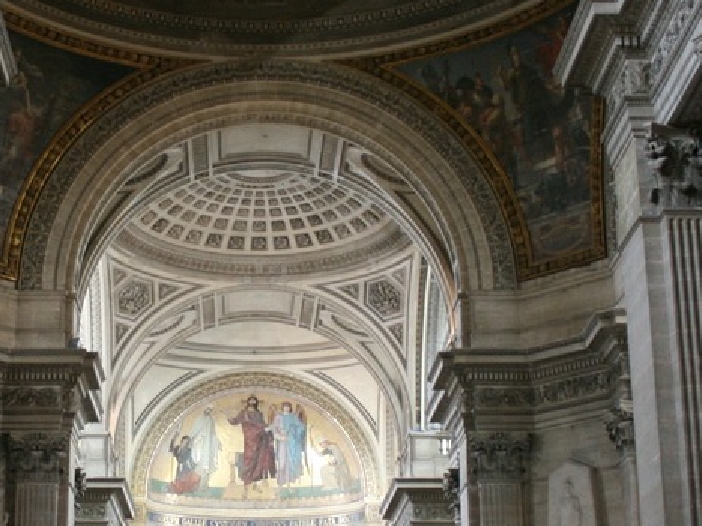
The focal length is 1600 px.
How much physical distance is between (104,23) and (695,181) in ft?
51.2

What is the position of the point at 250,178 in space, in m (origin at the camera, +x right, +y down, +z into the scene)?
(-2.31, -1.94, 36.60)

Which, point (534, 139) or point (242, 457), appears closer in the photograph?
point (534, 139)

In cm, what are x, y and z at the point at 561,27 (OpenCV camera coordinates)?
(353, -397, 2761)

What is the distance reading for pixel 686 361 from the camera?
1496 cm

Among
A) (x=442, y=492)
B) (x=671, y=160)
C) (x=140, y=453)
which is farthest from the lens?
(x=140, y=453)

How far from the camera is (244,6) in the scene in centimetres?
2968

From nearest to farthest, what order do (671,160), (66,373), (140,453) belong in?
(671,160), (66,373), (140,453)

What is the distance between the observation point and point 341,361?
45.3 metres

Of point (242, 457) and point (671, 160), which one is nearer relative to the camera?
point (671, 160)

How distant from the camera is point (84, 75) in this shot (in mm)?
28616

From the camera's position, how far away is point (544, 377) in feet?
89.9

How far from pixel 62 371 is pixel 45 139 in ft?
14.1

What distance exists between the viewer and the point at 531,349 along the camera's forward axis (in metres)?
27.7

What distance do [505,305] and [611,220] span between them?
2413 mm

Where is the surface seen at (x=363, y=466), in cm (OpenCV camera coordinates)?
(33, 584, 4610)

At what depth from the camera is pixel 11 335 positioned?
2750cm

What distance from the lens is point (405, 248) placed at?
3816 centimetres

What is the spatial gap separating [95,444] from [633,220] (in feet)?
85.4

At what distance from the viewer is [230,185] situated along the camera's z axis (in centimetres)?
3703

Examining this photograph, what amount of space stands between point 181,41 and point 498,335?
7.83 metres

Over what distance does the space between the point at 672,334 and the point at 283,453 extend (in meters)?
32.6

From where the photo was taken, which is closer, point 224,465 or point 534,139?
point 534,139
